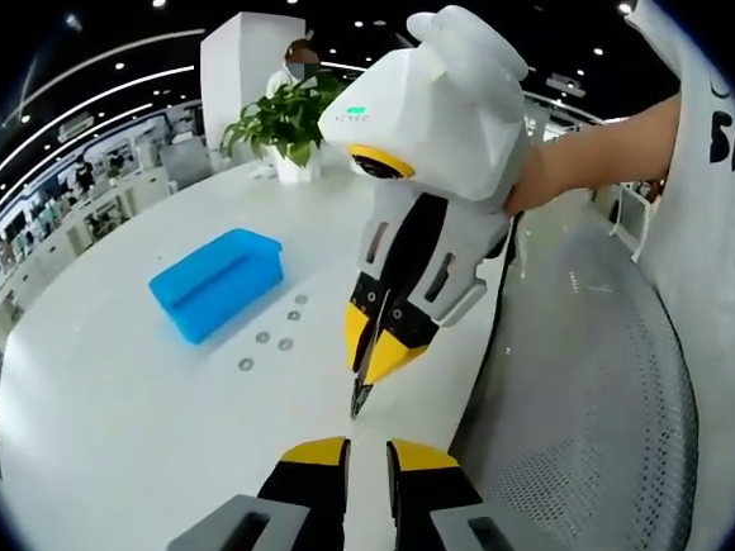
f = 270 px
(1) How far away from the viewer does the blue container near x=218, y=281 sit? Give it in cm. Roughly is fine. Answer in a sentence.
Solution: Looking through the camera, the blue container near x=218, y=281 is about 36 cm away.
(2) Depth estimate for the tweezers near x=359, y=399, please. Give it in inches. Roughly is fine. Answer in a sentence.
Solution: From where the picture was taken, the tweezers near x=359, y=399 is about 8 in away.
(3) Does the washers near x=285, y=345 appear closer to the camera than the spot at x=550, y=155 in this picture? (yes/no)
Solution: No
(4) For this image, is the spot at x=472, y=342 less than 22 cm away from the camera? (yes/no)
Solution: No
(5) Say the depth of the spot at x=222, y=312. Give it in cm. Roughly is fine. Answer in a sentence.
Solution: Seen from the camera, the spot at x=222, y=312 lies at a depth of 28 cm.
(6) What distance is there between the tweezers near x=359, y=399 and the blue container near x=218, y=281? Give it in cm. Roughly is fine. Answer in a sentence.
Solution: The tweezers near x=359, y=399 and the blue container near x=218, y=281 sit about 29 cm from each other.
